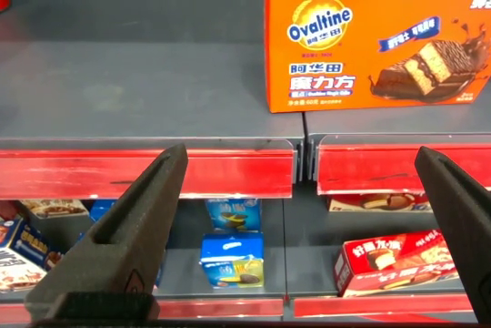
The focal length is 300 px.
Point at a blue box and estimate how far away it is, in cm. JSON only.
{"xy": [232, 251], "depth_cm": 45.6}
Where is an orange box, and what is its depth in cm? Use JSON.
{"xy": [361, 54], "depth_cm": 20.8}
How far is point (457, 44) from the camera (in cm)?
20.8
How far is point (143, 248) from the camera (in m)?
0.082
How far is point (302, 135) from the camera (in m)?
0.229
